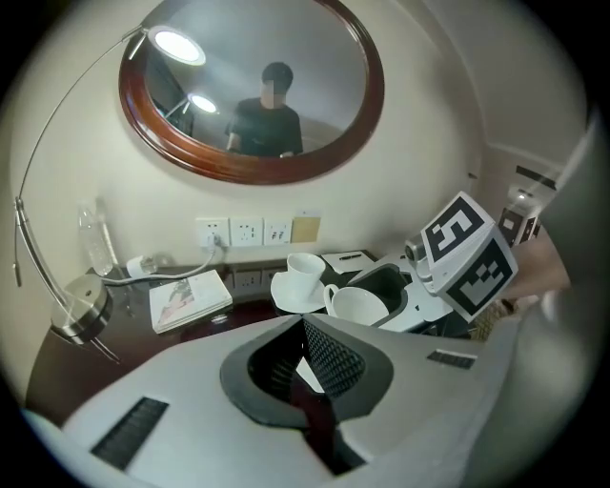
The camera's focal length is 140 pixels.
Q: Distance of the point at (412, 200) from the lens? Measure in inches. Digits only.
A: 26.6
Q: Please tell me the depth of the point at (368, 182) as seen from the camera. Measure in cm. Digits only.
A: 50.5
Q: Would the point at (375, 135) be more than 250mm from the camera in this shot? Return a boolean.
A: True
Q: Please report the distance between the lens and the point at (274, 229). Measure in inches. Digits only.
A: 17.0
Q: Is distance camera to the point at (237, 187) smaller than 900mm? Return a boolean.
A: True
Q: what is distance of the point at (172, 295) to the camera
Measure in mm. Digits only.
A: 237
